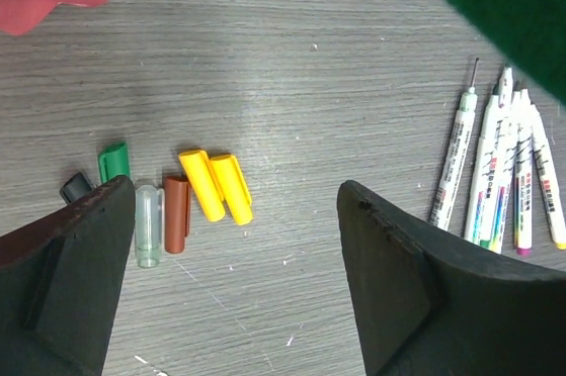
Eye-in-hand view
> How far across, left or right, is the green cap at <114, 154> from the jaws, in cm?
5.9 cm to the left
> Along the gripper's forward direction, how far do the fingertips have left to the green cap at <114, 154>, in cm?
4.7 cm
